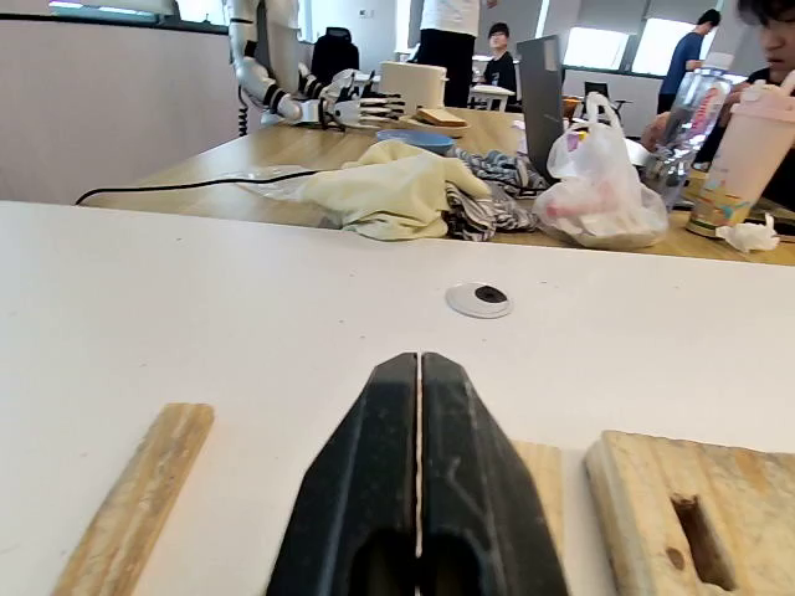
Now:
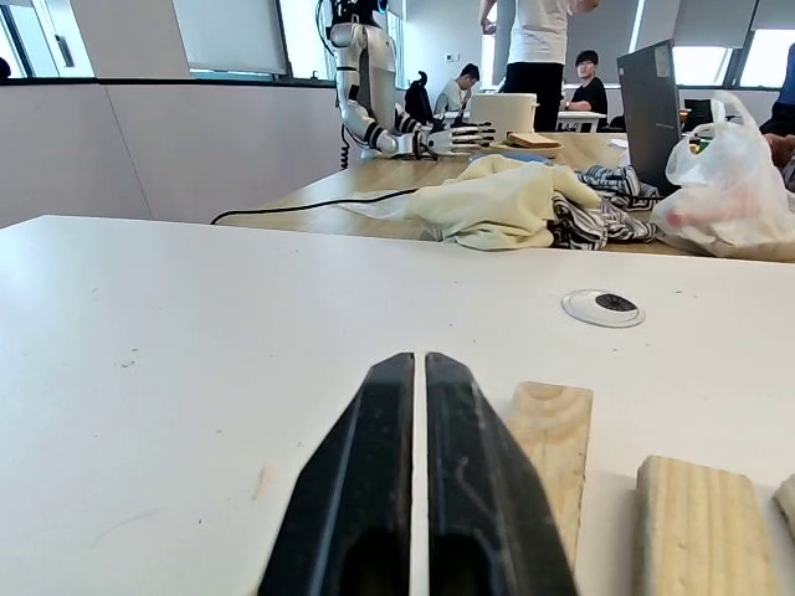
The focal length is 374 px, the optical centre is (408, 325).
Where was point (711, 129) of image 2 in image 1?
[585, 127]
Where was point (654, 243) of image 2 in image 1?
[535, 233]
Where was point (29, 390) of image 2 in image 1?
out of view
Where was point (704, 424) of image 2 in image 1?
[546, 404]
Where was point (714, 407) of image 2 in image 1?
[556, 389]
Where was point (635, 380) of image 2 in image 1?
[497, 368]
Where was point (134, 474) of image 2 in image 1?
out of view
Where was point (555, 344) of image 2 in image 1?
[436, 337]
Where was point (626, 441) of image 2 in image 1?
hidden
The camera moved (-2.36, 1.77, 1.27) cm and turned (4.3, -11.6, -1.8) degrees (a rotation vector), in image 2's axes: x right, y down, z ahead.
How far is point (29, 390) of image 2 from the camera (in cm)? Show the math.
Same point in image 1: out of view, so can't triangulate
Depth ~ 22.3 cm
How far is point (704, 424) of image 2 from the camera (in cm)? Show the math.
Same point in image 1: (546, 404)
Lens distortion: small
Corrected for the turn = (546, 404) rotated by (-4.3, 11.6, 1.8) degrees = (641, 450)
Disparity in x = 641 - 704 = -63 px
Pixels from centre = 641 - 408 = 233 px
Depth = (focal length * move right - pixels from centre * move ahead) / disparity = (374 * (-2.36) - 233 * 1.27) / (-63) = (-882.64 - 295.91) / (-63) = -1178.55 / (-63) = 18.7 cm
